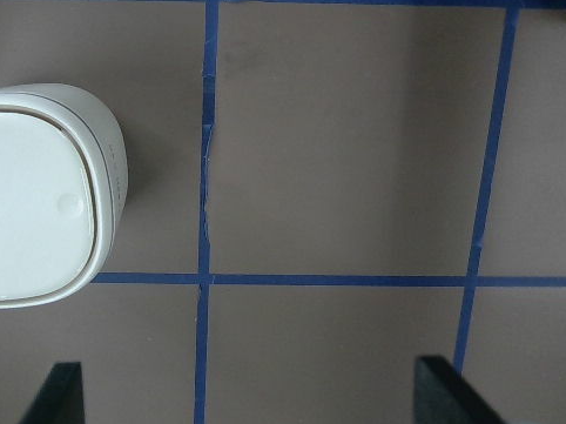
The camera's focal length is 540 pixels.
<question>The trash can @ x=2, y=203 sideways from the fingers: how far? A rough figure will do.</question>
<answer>Looks like 5 in to the left.</answer>
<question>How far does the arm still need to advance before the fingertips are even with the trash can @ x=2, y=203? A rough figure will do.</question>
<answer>Approximately 6 in.</answer>
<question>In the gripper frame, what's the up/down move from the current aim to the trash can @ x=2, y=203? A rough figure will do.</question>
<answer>That's 1 in up, gripper frame.</answer>
